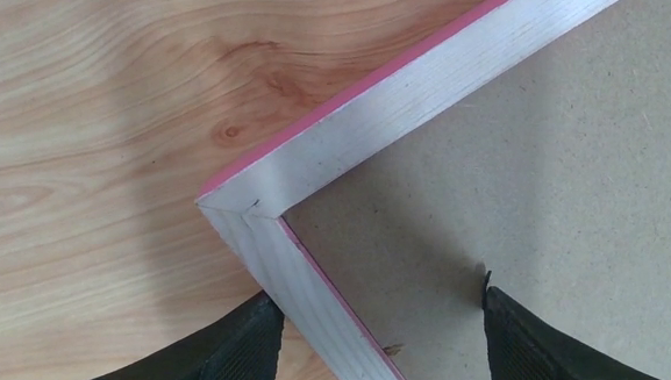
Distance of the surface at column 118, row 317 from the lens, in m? It's 0.15 m away.
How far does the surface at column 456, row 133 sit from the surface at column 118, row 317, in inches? Looks like 4 in.
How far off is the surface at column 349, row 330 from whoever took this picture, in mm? The camera is 147 mm from the surface at column 349, row 330.
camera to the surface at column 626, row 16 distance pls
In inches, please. Roughly 5 in from the viewpoint.
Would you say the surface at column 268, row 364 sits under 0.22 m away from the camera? Yes
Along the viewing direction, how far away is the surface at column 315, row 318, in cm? It's about 14 cm away.
